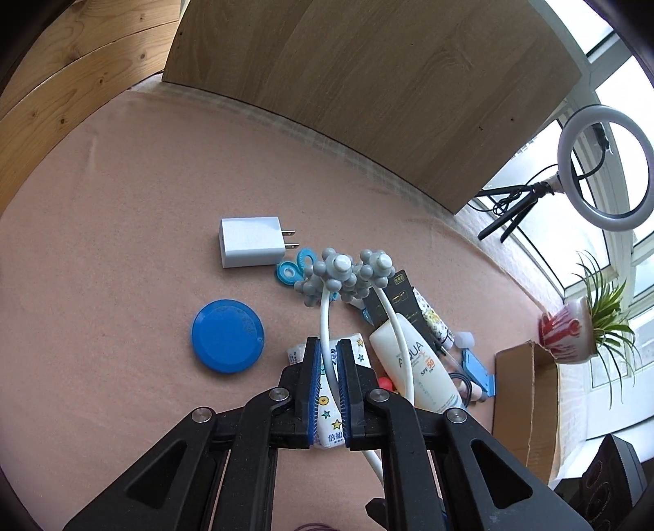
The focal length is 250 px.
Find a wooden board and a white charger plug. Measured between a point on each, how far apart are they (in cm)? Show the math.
Wooden board: pixel (368, 81), depth ~ 25.2 cm
White charger plug: pixel (250, 241), depth ~ 17.5 cm
Difference in the image plane ~ 25.7 cm
Depth difference = 25.2 - 17.5 = 7.7 cm
Straight-line distance = sqrt(difference in the image plane**2 + depth difference**2) = sqrt(25.7**2 + 7.7**2) = 26.8 cm
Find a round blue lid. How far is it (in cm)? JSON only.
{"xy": [227, 336], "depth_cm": 15.1}
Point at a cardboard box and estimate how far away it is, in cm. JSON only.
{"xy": [527, 393], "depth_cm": 22.2}
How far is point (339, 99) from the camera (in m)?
0.277
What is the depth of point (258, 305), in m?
0.183
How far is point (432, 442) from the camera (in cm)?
6.1
